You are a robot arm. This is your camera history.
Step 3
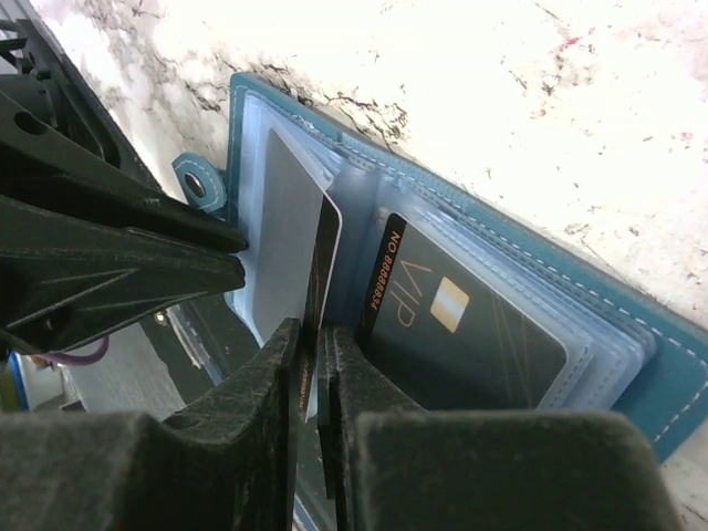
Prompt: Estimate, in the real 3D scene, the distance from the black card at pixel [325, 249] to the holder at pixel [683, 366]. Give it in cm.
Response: About 8.3 centimeters.

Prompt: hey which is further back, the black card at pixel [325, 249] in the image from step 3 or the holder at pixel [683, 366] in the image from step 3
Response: The black card.

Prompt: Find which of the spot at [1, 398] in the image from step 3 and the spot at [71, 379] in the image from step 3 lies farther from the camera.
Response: The spot at [1, 398] in the image from step 3.

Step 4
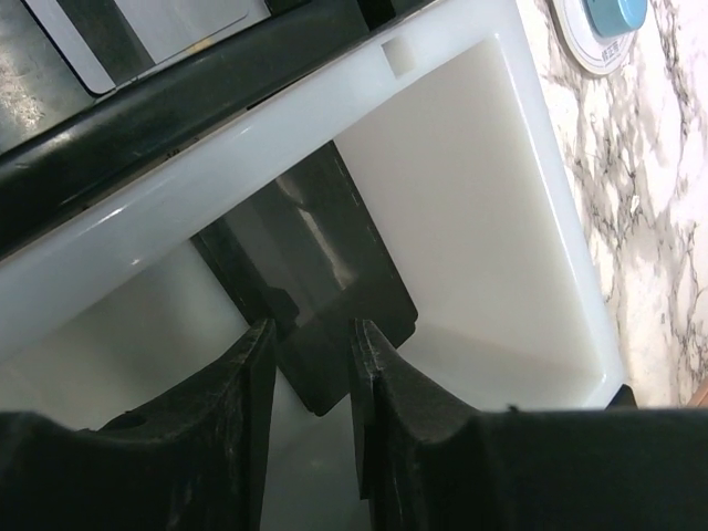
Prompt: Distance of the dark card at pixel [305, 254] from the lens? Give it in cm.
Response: About 16.6 centimeters.

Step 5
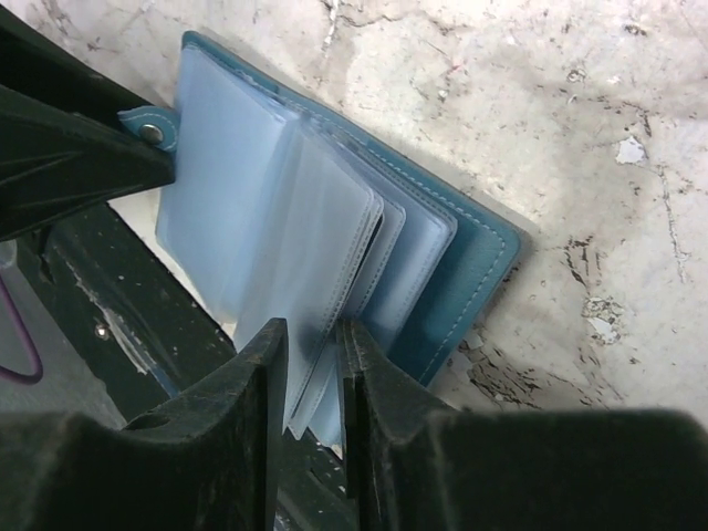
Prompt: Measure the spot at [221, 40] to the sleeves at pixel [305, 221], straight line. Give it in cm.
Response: About 9.3 centimeters.

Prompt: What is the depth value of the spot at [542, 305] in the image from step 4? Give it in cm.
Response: About 13.8 centimeters.

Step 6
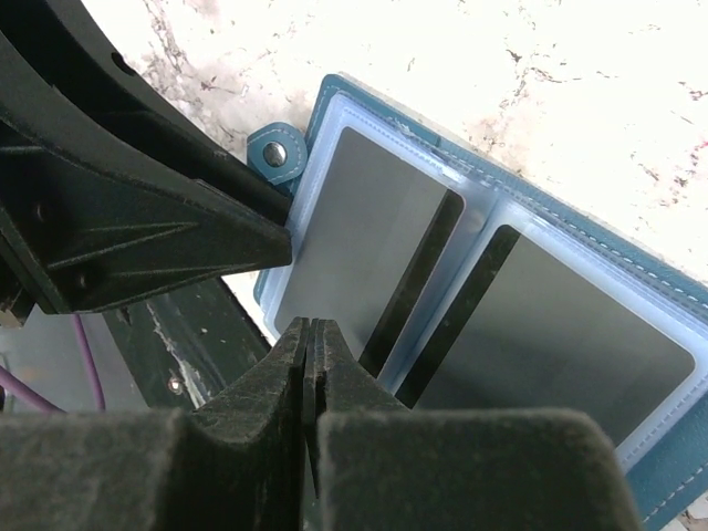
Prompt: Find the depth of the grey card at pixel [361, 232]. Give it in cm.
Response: About 16.2 centimeters.

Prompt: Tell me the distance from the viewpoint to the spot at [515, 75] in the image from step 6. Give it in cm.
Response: About 13.2 centimeters.

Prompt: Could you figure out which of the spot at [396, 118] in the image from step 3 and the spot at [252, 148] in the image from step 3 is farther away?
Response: The spot at [252, 148] in the image from step 3.

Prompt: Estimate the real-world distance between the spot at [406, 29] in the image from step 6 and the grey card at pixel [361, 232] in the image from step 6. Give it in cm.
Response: About 6.7 centimeters.

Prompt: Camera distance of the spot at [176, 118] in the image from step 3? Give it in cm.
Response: About 21.9 centimeters.

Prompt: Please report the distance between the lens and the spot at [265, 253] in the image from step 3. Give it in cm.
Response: About 17.0 centimeters.

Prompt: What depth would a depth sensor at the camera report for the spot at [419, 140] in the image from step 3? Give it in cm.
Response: About 12.1 centimeters.

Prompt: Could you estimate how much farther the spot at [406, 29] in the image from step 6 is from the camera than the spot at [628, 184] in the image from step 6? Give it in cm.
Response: About 4.0 centimeters.

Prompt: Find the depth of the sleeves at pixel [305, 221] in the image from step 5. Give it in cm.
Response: About 15.6 centimeters.

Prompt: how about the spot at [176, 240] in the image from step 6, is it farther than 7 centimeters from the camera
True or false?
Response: True.

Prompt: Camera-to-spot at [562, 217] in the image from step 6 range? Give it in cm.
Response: About 12.3 centimeters.

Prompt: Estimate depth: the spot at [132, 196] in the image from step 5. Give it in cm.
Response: About 25.4 centimeters.

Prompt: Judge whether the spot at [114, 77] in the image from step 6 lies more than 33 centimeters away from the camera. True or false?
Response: False.

